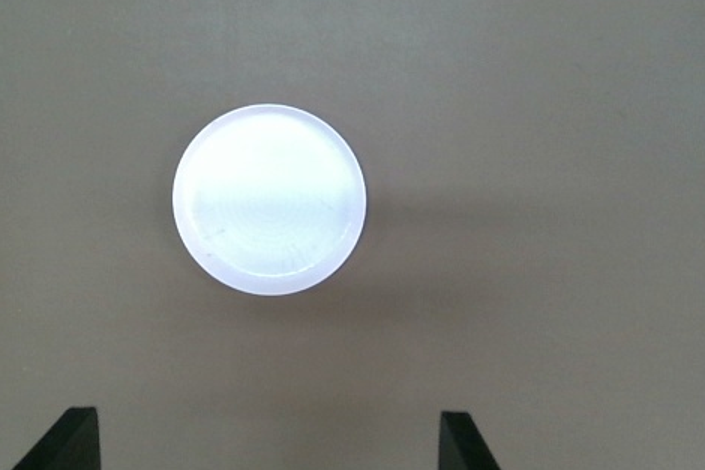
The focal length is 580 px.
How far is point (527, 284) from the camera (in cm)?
58.4
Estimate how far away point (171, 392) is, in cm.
61.1
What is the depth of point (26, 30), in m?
0.553
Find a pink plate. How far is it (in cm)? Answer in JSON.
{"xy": [270, 198], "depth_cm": 57.0}
